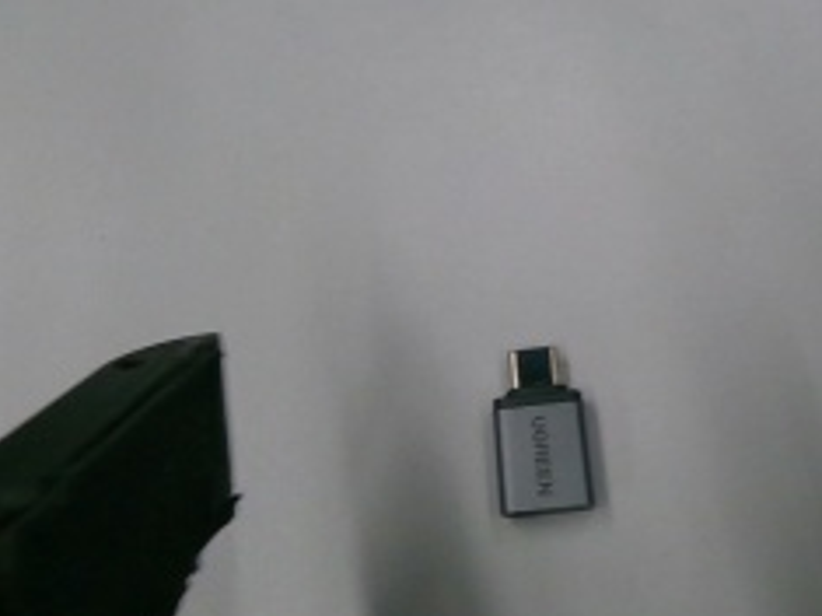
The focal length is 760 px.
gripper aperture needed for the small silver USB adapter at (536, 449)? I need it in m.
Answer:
Approximately 0.014 m.
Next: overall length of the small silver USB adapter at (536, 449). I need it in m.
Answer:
Approximately 0.026 m.
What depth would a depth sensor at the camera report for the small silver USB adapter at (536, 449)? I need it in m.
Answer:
Approximately 0.118 m.
